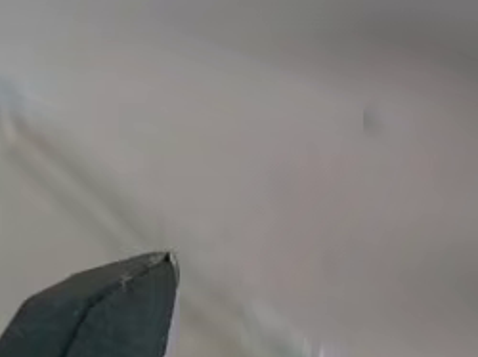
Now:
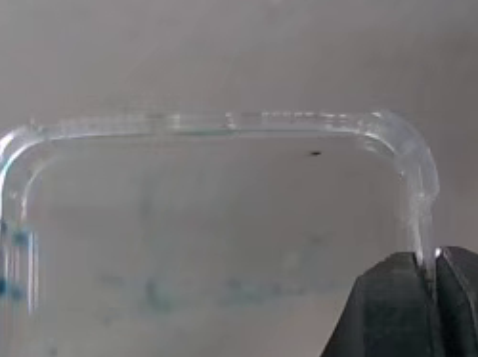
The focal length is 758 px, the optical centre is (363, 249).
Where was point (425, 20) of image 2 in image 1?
out of view
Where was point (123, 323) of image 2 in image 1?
[385, 89]
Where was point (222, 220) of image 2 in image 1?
[447, 63]
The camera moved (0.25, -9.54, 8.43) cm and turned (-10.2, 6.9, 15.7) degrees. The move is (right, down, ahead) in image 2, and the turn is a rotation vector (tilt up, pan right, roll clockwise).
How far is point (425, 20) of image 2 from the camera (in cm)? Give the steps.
In image 1: out of view, so can't triangulate
Estimated depth: about 17.6 cm
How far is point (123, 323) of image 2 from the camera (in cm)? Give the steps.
In image 1: (385, 89)
Lens distortion: small
With the camera's turn undone = (385, 89) rotated by (10.2, -6.9, -15.7) degrees = (227, -46)
Shift in y = -46 - 323 = -369 px
Pixels from centre = -46 - 249 = -295 px
Depth = (focal length * move down - pixels from centre * move ahead) / shift = (758 * (-9.54) - (-295) * 8.43) / (-369) = (-7231.32 - (-2486.85)) / (-369) = -4744.47 / (-369) = 12.9 cm
